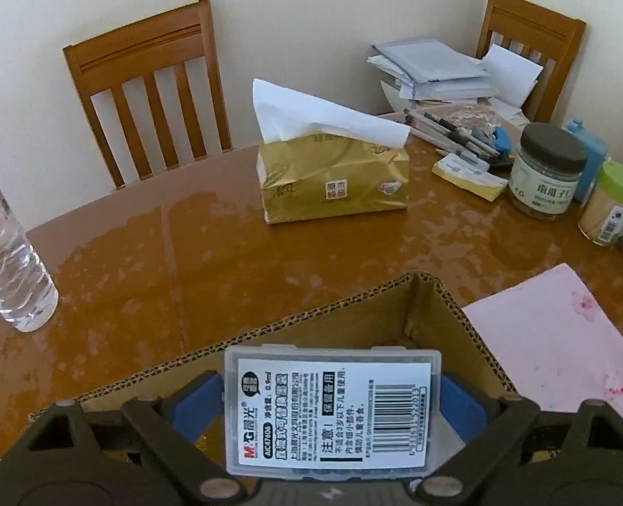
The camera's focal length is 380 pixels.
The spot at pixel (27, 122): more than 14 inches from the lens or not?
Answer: Yes.
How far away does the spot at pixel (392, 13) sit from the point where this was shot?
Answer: About 39.3 inches.
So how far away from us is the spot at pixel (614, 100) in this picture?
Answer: About 28.3 inches.
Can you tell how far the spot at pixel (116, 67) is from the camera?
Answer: About 30.4 inches.
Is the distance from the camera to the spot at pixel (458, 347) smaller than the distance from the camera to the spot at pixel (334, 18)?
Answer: Yes.
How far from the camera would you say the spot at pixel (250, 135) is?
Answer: About 44.3 inches.
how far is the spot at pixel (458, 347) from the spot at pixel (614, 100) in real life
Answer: About 40.6 inches.
